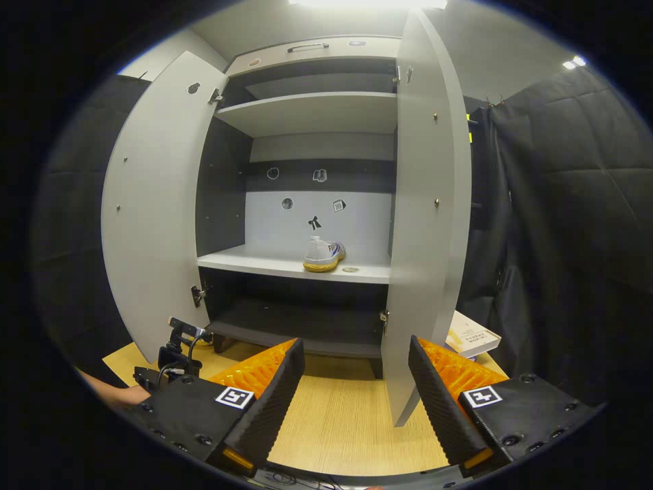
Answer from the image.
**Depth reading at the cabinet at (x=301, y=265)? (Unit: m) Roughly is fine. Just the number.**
0.49

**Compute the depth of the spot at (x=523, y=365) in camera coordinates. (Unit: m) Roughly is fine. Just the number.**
0.50

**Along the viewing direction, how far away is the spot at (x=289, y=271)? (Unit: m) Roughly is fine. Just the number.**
0.44

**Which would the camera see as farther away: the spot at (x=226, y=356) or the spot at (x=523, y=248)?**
spot at (x=523, y=248)

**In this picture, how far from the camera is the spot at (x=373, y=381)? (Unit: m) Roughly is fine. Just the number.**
0.44

